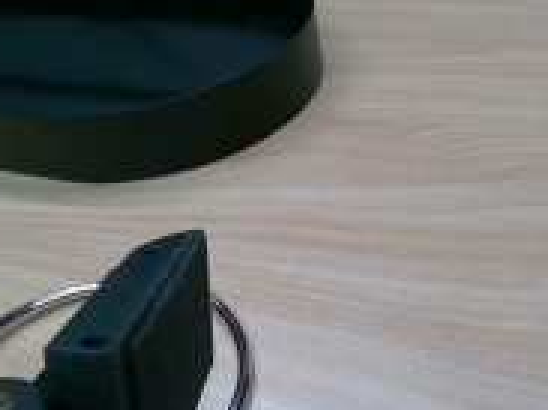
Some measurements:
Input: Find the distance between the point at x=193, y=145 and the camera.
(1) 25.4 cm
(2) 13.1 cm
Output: (1) 25.4 cm
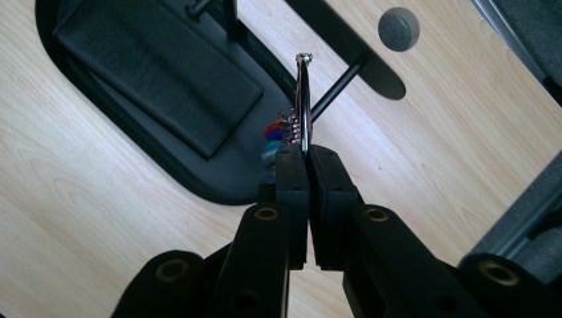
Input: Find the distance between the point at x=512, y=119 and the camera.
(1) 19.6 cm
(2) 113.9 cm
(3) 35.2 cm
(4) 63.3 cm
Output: (3) 35.2 cm
